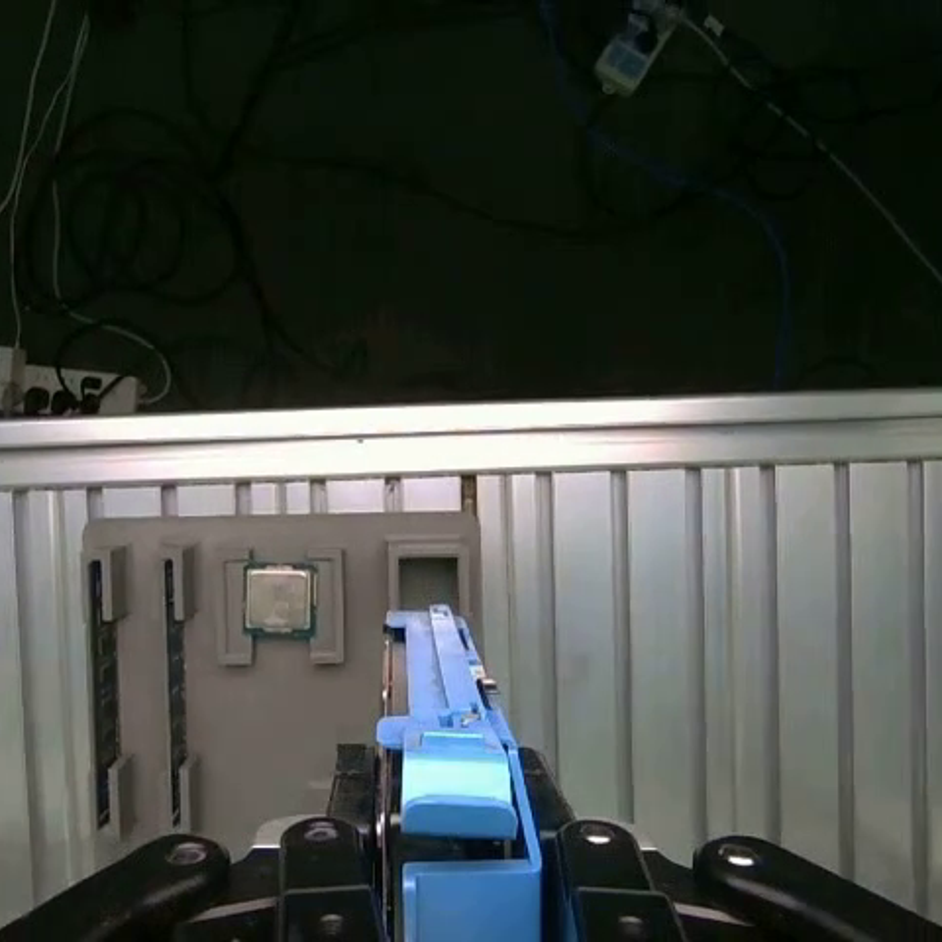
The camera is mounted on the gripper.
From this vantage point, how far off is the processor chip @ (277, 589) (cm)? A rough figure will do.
Depth: 39 cm.
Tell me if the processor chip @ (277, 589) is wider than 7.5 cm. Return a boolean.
false
